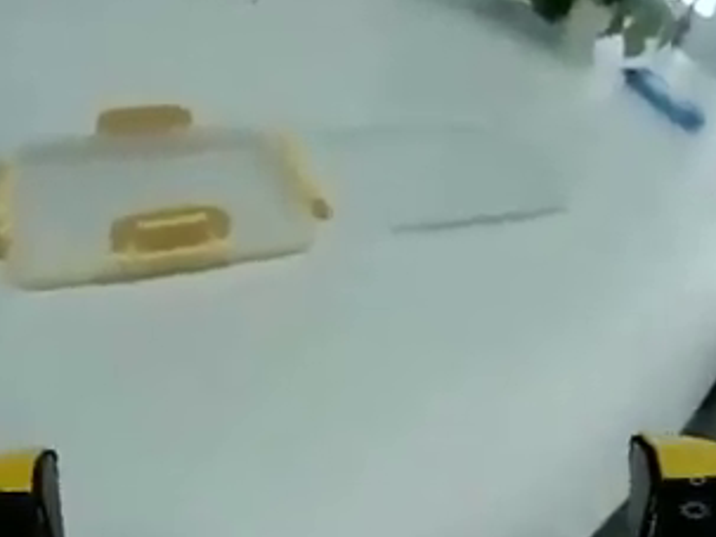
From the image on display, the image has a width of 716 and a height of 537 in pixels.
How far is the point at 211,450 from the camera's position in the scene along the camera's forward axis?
194 millimetres

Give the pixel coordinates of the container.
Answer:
(147,206)

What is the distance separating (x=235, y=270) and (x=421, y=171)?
6.98 inches

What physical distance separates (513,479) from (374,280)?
0.134 metres

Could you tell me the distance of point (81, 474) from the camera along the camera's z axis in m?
0.167

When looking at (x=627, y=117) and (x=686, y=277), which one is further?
(x=627, y=117)

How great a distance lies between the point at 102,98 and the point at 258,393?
0.256 m

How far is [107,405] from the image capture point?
19.1cm

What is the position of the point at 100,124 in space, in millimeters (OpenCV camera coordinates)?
(-157, -85, 267)

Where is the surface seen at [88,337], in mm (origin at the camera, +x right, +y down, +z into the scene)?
(-124, 34, 207)

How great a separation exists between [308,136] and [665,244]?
350 mm

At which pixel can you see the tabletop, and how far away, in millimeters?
[355, 431], 220 millimeters

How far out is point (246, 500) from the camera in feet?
0.604

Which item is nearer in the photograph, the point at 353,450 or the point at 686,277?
the point at 353,450

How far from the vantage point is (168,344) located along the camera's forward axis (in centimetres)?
22.1

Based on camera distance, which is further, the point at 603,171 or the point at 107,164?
the point at 603,171

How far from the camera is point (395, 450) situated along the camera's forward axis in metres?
0.219

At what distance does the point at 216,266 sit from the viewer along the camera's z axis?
0.258 meters

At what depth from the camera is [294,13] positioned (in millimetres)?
530
